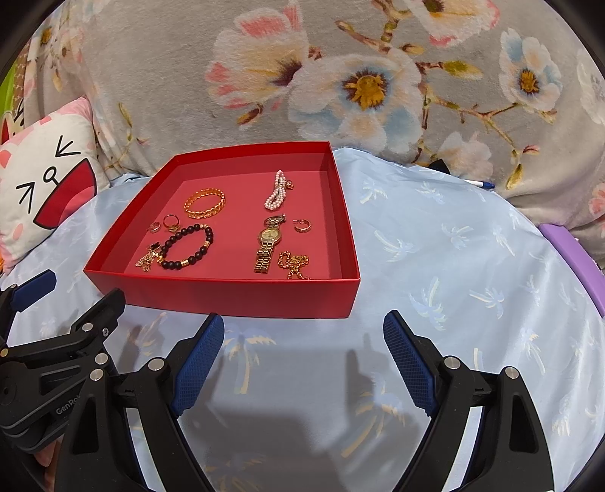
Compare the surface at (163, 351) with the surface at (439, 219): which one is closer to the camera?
the surface at (163, 351)
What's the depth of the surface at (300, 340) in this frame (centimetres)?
approx. 16.1 cm
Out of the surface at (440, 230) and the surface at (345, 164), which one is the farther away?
the surface at (345, 164)
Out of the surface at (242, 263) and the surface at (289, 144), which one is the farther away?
the surface at (289, 144)
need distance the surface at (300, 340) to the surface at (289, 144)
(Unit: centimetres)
approx. 26.1 cm
